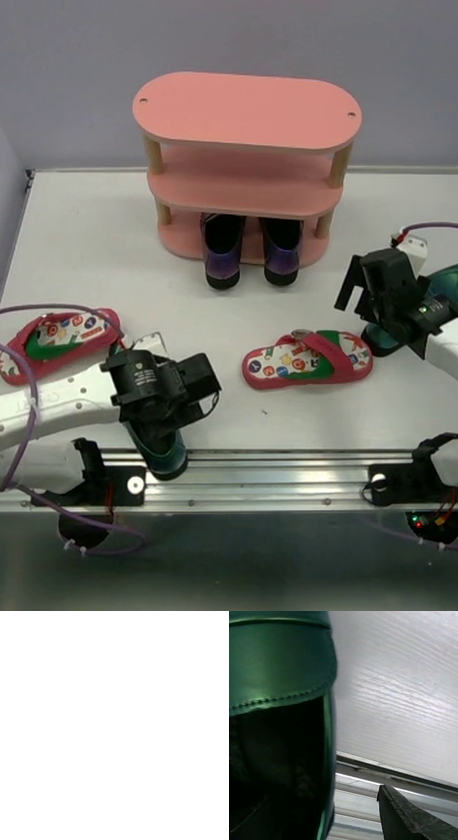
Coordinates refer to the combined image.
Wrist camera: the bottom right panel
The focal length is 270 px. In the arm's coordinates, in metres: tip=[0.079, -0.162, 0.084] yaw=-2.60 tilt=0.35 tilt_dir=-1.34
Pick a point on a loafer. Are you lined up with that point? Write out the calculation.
Loafer: pixel (237, 659)
Where the gripper would land: (332, 790)
Gap right in the image ≈ -0.034 m
Gap up in the image ≈ 0.072 m
Image right, in the arm's axes = (cos(yaw), sin(yaw)) = (cos(-2.60), sin(-2.60)) = (-0.857, -0.516)
Image up, in the arm's axes = (-sin(yaw), cos(yaw)) = (0.516, -0.857)
Move = gap right × image right + gap up × image up = -0.034 × (-0.857, -0.516) + 0.072 × (0.516, -0.857) = (0.066, -0.044) m
Target = tip + move = (0.079, -0.162) + (0.066, -0.044) = (0.145, -0.206) m
Length of the move = √(0.066² + (-0.044)²) = 0.079 m
Lined up (within 0.02 m)? 0.079 ≥ 0.02, so no
